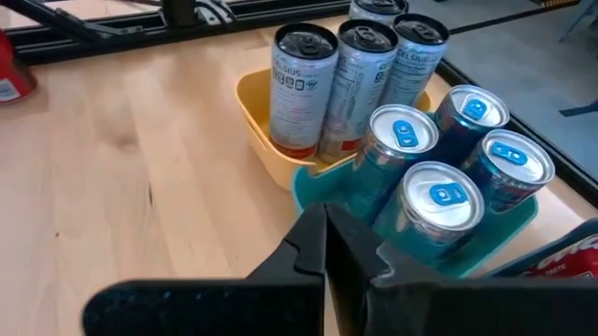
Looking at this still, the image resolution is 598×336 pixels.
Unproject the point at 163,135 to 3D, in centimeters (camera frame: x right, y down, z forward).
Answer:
(-16.9, -3.9, 37.8)

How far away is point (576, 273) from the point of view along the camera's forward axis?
0.202 metres

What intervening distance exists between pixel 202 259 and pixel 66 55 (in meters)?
0.389

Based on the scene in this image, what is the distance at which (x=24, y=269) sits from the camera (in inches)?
10.62

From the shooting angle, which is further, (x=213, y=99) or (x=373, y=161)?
(x=213, y=99)

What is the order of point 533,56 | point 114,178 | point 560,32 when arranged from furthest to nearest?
point 560,32
point 533,56
point 114,178

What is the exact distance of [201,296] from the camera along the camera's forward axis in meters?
0.034

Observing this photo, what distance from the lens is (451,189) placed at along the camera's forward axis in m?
0.197

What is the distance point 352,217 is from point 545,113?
2.377 metres

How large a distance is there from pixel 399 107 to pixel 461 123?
0.053 meters

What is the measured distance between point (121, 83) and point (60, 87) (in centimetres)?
7.8

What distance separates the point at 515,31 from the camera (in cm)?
252.6

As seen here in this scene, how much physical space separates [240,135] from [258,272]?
342 millimetres

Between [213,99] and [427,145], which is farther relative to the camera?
[213,99]

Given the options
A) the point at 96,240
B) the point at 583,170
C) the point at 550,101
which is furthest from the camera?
the point at 550,101

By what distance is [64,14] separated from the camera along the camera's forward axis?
417 mm

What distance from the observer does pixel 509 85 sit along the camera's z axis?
203.8cm

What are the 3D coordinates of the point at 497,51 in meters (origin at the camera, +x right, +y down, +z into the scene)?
(1.519, -0.878, 2.296)

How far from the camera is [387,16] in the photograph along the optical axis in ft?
0.994

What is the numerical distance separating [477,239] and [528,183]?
3.42 inches

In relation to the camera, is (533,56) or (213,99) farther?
(533,56)

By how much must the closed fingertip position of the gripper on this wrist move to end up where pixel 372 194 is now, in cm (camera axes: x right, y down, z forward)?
(5.2, 0.5, 15.0)

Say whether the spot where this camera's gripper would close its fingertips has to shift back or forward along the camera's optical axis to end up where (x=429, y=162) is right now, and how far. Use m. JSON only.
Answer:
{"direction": "forward", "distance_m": 0.100}

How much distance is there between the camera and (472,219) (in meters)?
0.184

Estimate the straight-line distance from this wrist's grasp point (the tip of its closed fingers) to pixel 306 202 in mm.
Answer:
199

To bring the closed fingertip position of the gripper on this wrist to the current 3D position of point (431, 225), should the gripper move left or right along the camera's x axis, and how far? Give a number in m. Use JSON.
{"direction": "right", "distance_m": 0.070}

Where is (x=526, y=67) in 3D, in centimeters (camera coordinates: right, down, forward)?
(166.3, -72.3, 219.3)
